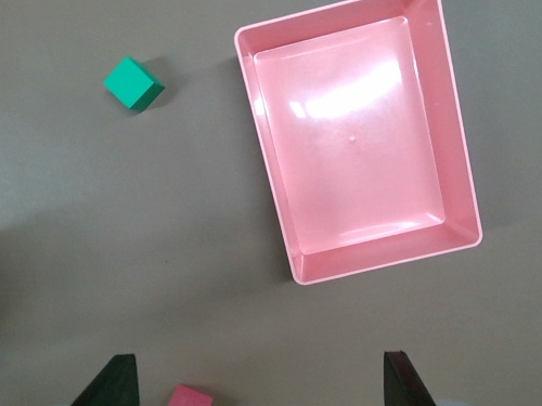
Farther one, pixel <337, 363> or the pink bin seen at <384, 260>?
Answer:
pixel <337, 363>
Tell me the distance from the viewpoint to the green cube seen at <134, 84>.
Answer:
around 55.5 cm
What's the range from the camera to pixel <381, 110>?
Answer:
around 58.0 cm
Quick one: depth of pixel <133, 259>?
Answer:
around 63.8 cm
How far does the camera sit from pixel <9, 355>?
Answer:
around 67.4 cm
the depth at pixel <223, 239>?
Answer:
around 62.4 cm
How far apart, point to point, are pixel <133, 259> and the pink bin seen at <384, 260>?
Answer:
around 36.7 cm
